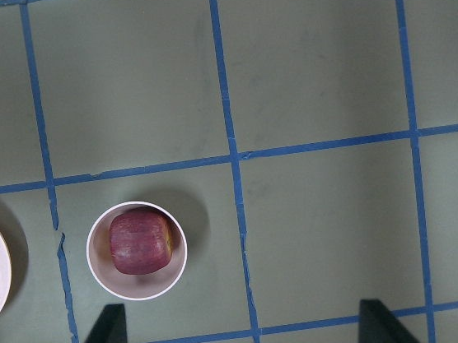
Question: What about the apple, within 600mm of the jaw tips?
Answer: Yes

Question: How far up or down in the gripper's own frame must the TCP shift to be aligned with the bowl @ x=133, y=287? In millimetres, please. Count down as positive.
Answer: 124

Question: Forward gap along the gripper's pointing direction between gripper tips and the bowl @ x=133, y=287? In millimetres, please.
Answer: 321

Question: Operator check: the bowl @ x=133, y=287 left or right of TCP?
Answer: left

